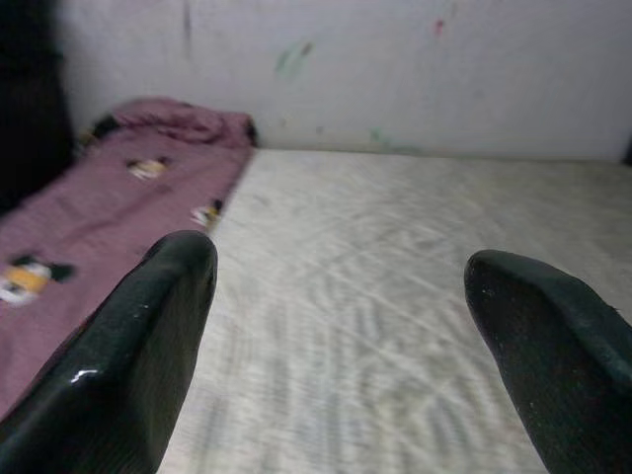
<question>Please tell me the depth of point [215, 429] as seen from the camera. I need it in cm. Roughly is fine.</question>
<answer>48 centimetres.</answer>
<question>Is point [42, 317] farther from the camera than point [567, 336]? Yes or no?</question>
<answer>Yes.</answer>
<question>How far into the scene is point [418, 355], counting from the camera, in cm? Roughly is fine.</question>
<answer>59 centimetres.</answer>
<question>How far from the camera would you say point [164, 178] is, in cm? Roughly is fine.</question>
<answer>100 centimetres.</answer>
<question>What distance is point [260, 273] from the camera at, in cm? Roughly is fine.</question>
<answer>74 centimetres.</answer>
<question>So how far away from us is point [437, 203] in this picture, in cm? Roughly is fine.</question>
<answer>102 centimetres.</answer>
